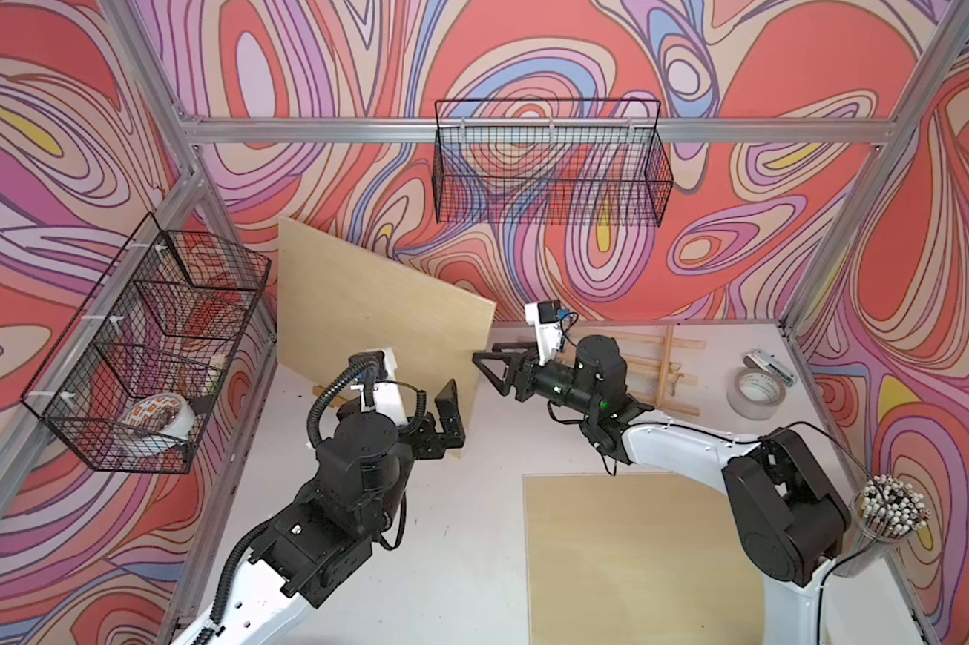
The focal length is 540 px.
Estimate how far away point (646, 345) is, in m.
1.174
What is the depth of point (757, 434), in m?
0.571
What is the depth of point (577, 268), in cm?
115.8
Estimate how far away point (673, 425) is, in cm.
65.7
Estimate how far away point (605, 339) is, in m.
0.732
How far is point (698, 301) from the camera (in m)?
1.231
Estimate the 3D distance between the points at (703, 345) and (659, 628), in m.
0.601
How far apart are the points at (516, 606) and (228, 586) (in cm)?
48.9
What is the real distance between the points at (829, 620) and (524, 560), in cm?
47.7
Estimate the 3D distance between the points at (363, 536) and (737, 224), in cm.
93.8
